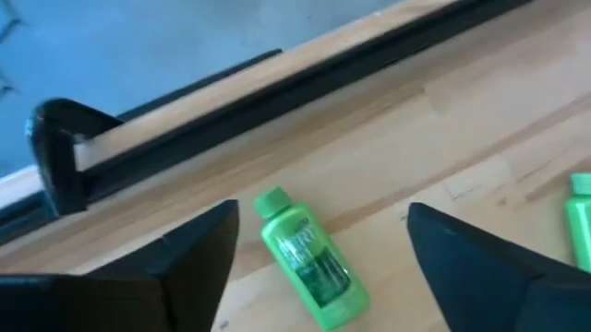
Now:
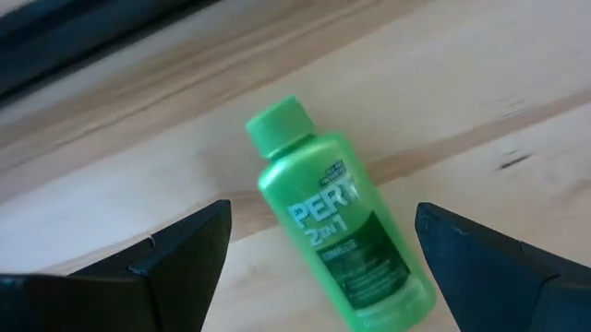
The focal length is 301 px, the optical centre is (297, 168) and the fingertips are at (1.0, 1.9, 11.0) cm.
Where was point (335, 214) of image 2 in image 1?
[304, 247]
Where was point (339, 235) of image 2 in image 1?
[307, 259]
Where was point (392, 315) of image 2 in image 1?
[342, 309]
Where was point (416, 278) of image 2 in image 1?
[354, 285]
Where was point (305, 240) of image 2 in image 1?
[288, 264]
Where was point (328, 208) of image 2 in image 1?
[300, 244]
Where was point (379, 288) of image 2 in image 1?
[333, 290]
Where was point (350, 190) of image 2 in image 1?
[312, 234]
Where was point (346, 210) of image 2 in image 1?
[310, 245]
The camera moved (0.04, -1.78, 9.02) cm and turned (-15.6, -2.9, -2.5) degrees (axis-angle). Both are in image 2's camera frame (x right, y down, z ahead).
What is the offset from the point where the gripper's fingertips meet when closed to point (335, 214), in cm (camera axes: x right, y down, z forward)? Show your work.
Match in image 1: (304, 247)
Lens distortion: small
Corrected for the turn = (304, 247) rotated by (15.6, 2.9, 2.5) degrees = (317, 164)
Shift in y = 164 - 214 = -50 px
Pixels from centre = 164 - 168 = -4 px
Depth = (focal length * move down - pixels from centre * move ahead) / shift = (301 * (-1.78) - (-4) * 9.02) / (-50) = (-535.78 - (-36.08)) / (-50) = -499.7 / (-50) = 10.0 cm
Right of the camera = (x - centre x) * depth / focal length = (335 - 297) * 10.0 / 301 = 1.3 cm
Down from the camera = (y - centre y) * depth / focal length = (214 - 168) * 10.0 / 301 = 1.5 cm
From the fingertips = (right, down, depth) - fingertips = (1.3, 1.5, 10.0) - (1.0, 1.9, 11.0) = (0.3, -0.4, -1.0) cm
Between the fingers? yes
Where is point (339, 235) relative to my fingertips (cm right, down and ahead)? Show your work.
Match in image 1: (307, 259)
Lens distortion: small
Corrected for the turn = (307, 259) rotated by (15.6, 2.9, 2.5) degrees = (320, 175)
Shift in y = 175 - 235 = -60 px
Pixels from centre = 175 - 168 = 7 px
Depth = (focal length * move down - pixels from centre * move ahead) / shift = (301 * (-1.78) - 7 * 9.02) / (-60) = (-535.78 - 63.14) / (-60) = -598.92 / (-60) = 10.0 cm
Right of the camera = (x - centre x) * depth / focal length = (339 - 297) * 10.0 / 301 = 1.4 cm
Down from the camera = (y - centre y) * depth / focal length = (235 - 168) * 10.0 / 301 = 2.2 cm
From the fingertips = (right, down, depth) - fingertips = (1.4, 2.2, 10.0) - (1.0, 1.9, 11.0) = (0.4, 0.3, -1.0) cm
Between the fingers? yes
